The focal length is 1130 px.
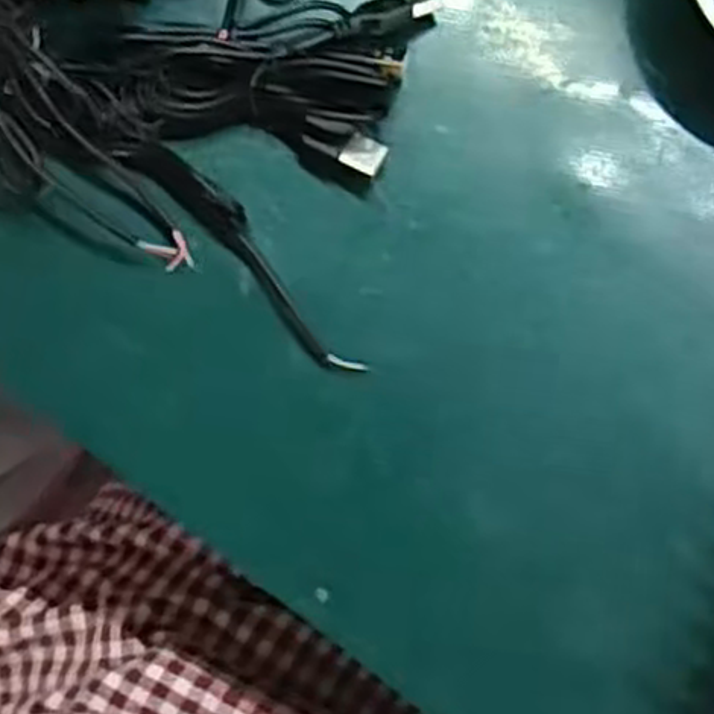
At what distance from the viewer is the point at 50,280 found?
362mm

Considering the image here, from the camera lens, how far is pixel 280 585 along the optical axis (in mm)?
363

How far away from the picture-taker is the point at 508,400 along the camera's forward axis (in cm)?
36.6

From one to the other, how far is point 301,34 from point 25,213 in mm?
104

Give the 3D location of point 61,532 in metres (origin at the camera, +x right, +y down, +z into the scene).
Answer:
(-0.129, 0.076, 0.516)

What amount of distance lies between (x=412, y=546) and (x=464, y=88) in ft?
0.503

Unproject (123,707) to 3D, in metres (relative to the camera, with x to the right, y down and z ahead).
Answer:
(-0.087, 0.132, 0.446)

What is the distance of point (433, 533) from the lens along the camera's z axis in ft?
1.194

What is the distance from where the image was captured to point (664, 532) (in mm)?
364

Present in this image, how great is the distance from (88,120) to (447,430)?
14.9 centimetres

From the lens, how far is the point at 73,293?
36.2cm

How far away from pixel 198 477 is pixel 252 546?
27 mm

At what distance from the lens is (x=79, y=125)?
0.358 m

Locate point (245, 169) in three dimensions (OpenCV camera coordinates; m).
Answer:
(-0.036, -0.061, 0.371)

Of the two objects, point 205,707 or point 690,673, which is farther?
point 205,707

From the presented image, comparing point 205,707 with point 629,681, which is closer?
point 629,681

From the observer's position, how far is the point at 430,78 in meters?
0.378

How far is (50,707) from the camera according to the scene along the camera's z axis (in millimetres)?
451

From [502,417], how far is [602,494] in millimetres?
41

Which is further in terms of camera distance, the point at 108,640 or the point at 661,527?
the point at 108,640

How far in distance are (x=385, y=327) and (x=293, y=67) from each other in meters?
0.088
